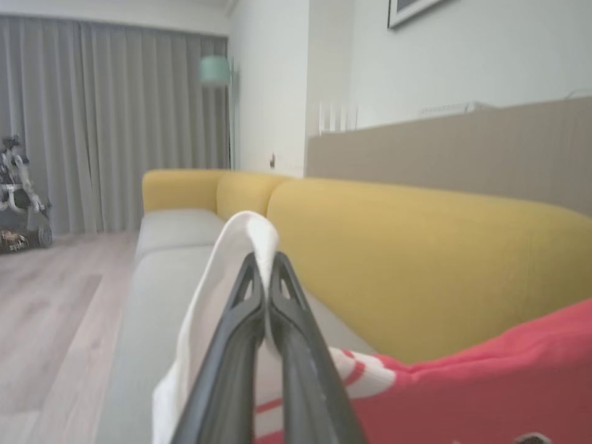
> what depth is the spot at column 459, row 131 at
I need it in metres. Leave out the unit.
0.91
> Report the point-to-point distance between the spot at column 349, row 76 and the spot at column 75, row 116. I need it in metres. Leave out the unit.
2.75
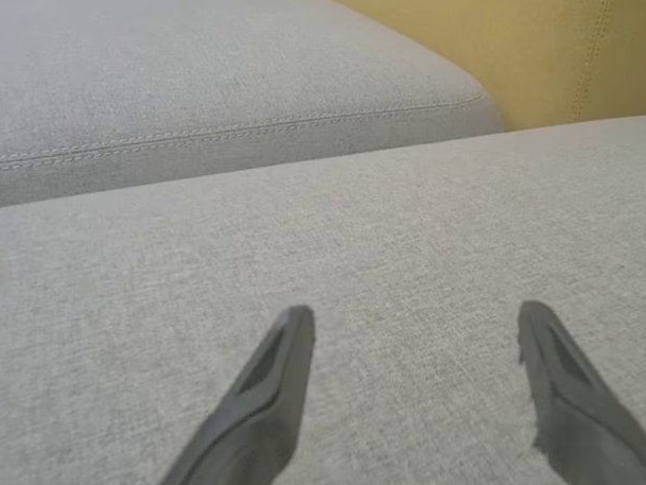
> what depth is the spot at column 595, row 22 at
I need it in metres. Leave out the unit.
0.50
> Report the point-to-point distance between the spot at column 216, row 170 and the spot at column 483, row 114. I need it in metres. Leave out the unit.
0.29
